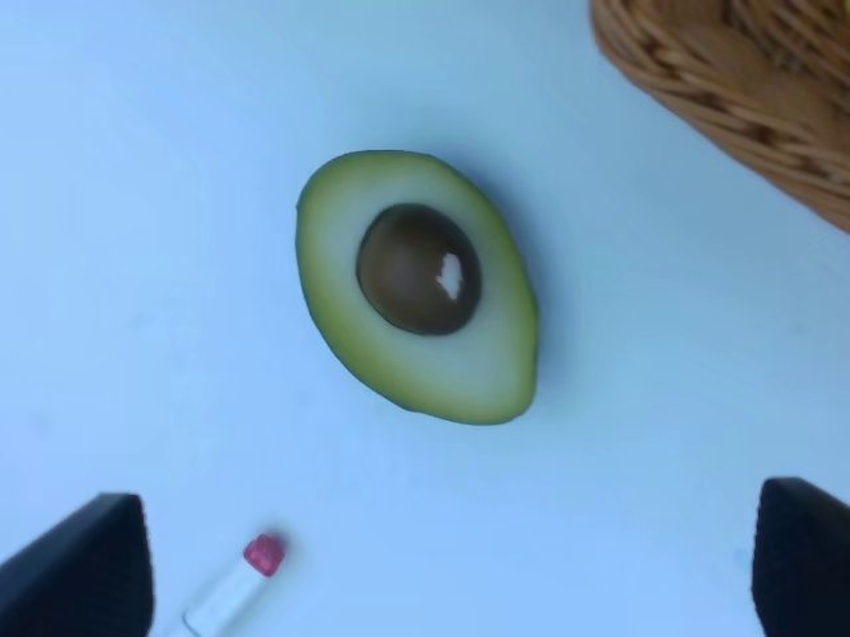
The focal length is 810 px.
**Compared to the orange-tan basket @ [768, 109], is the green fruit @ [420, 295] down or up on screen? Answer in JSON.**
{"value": "down"}

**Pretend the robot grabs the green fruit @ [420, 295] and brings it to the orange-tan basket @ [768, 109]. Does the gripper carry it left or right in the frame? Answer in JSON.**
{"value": "right"}

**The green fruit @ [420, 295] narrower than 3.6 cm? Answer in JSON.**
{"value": false}

